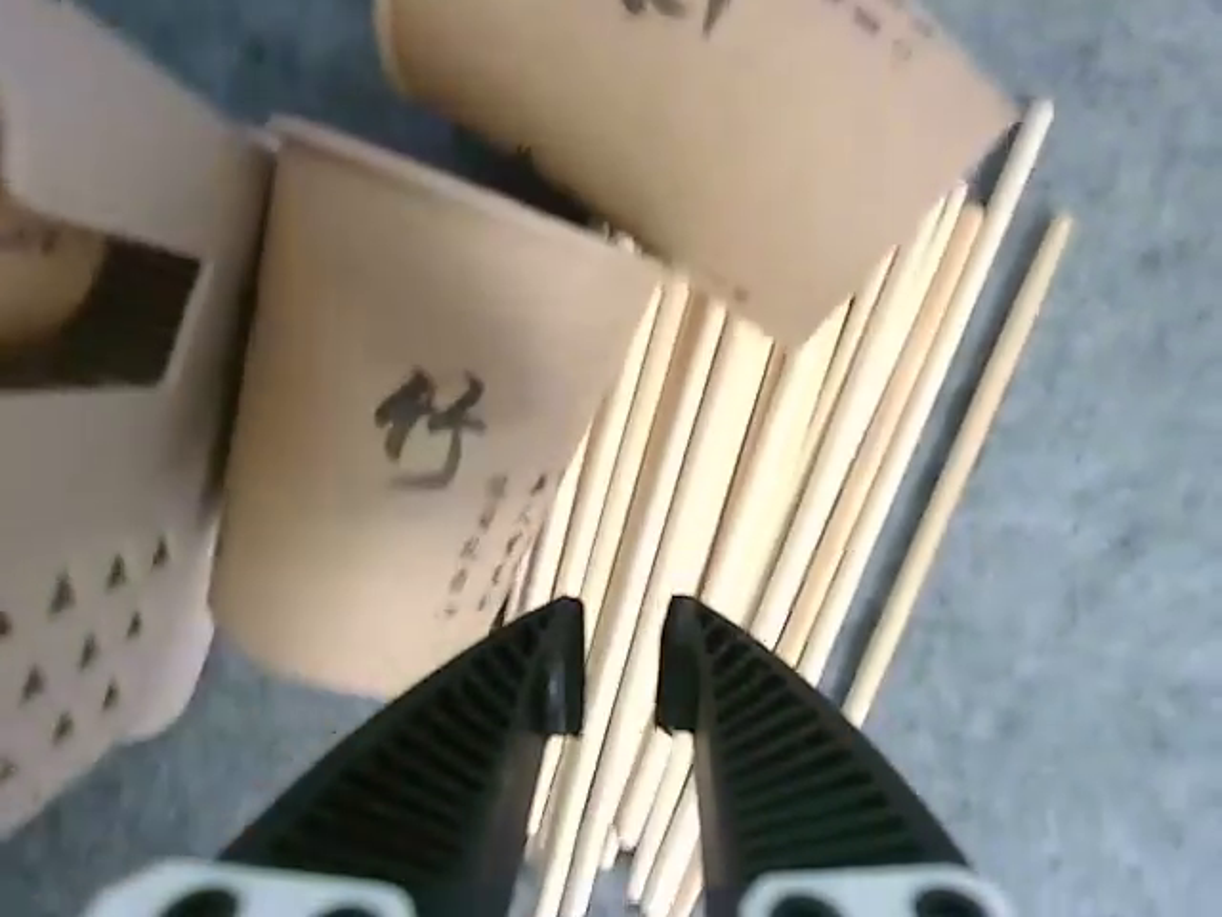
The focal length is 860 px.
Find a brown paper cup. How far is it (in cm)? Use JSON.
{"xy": [443, 329], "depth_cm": 12.8}
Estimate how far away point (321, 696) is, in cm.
20.6
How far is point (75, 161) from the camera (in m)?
0.098
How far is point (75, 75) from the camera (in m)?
0.094
